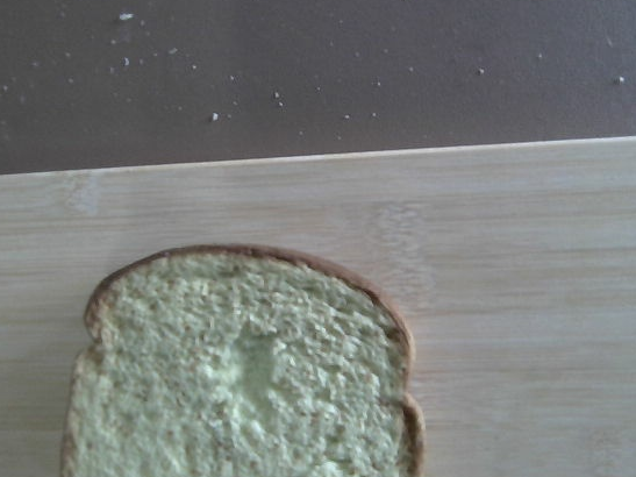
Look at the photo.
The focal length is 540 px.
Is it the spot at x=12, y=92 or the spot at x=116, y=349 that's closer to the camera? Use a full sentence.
Between the spot at x=12, y=92 and the spot at x=116, y=349, the one that comes first in depth is the spot at x=116, y=349.
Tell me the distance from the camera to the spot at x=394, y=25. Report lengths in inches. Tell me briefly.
The depth of the spot at x=394, y=25 is 8 inches.
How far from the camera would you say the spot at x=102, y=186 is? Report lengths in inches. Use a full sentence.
The spot at x=102, y=186 appears at a camera distance of 7 inches.
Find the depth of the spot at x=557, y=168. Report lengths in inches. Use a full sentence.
The spot at x=557, y=168 has a depth from the camera of 7 inches.
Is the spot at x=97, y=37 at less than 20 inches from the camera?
Yes
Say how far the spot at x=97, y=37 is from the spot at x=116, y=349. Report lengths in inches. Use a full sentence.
distance from the spot at x=97, y=37 to the spot at x=116, y=349 is roughly 5 inches
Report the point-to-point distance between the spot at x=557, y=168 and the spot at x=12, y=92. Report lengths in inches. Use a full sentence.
The actual distance between the spot at x=557, y=168 and the spot at x=12, y=92 is close to 8 inches.
